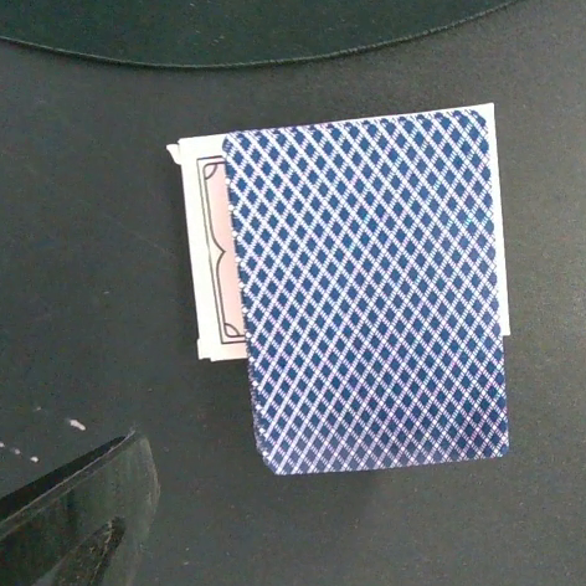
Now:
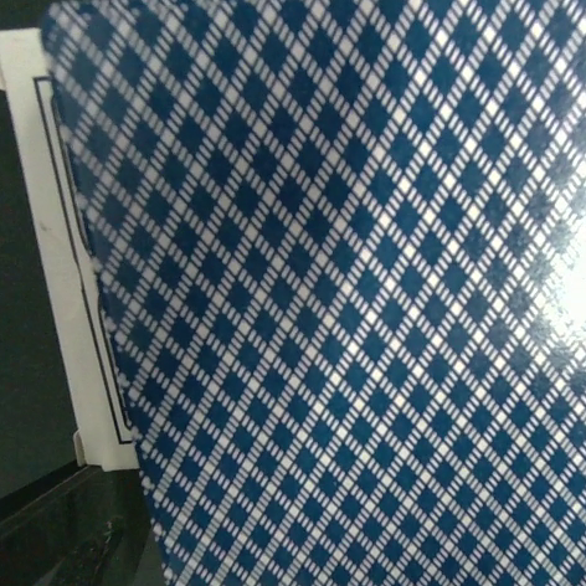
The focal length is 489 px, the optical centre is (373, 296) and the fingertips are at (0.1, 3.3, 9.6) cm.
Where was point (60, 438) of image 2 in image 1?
[183, 348]
